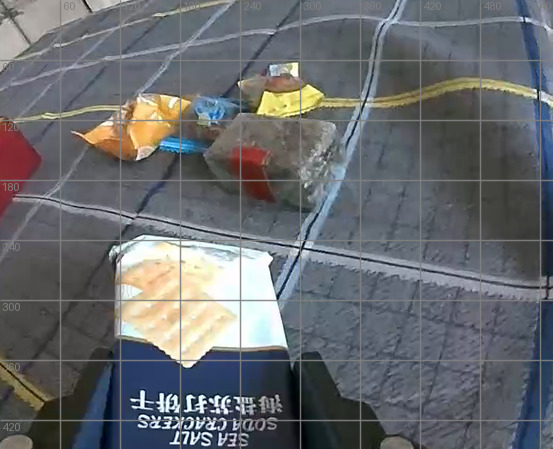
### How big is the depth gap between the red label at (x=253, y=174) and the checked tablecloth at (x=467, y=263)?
The camera's distance to the red label at (x=253, y=174) is greater than its distance to the checked tablecloth at (x=467, y=263) by 4.5 centimetres.

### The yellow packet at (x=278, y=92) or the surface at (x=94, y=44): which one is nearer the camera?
The nearer to the camera, of the yellow packet at (x=278, y=92) and the surface at (x=94, y=44), is the yellow packet at (x=278, y=92).

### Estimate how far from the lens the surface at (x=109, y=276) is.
The depth of the surface at (x=109, y=276) is 21.3 centimetres.

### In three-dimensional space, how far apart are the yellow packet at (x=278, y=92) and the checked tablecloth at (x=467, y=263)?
A string stretched from the yellow packet at (x=278, y=92) to the checked tablecloth at (x=467, y=263) would measure 14.4 centimetres.

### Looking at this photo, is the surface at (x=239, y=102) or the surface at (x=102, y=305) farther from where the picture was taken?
Of the surface at (x=239, y=102) and the surface at (x=102, y=305), the one farther from the camera is the surface at (x=239, y=102).

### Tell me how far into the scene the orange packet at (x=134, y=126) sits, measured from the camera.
Along the camera's viewing axis, the orange packet at (x=134, y=126) is 25.4 centimetres out.

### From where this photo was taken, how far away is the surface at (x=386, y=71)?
The surface at (x=386, y=71) sits 25.5 centimetres from the camera.

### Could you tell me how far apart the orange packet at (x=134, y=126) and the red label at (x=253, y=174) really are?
Going straight from the orange packet at (x=134, y=126) to the red label at (x=253, y=174) covers 9.6 centimetres.

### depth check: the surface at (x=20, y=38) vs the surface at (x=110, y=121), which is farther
In this photo, of the surface at (x=20, y=38) and the surface at (x=110, y=121), the more distant one is the surface at (x=20, y=38).

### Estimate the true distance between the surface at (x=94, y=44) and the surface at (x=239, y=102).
A string stretched from the surface at (x=94, y=44) to the surface at (x=239, y=102) would measure 38.6 centimetres.

